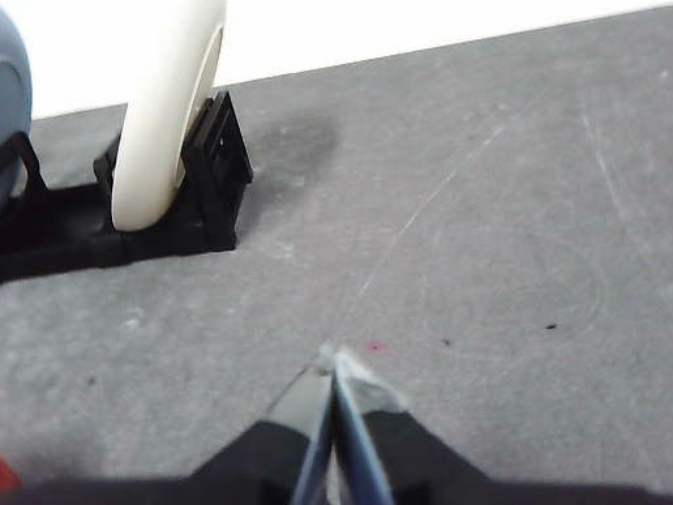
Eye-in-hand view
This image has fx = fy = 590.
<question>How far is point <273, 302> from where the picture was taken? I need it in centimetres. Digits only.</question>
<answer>35.9</answer>
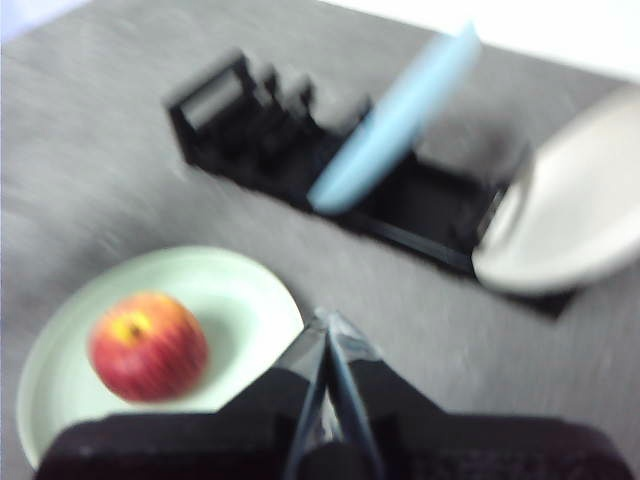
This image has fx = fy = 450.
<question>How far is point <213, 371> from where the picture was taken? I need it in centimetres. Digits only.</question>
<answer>34.8</answer>
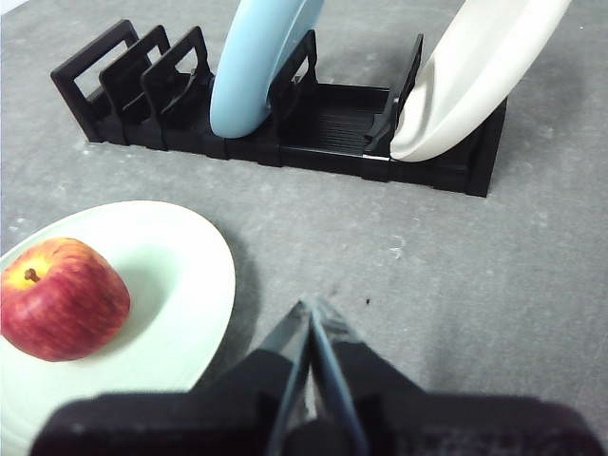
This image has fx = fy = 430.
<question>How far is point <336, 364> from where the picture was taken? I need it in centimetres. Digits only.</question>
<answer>8.9</answer>
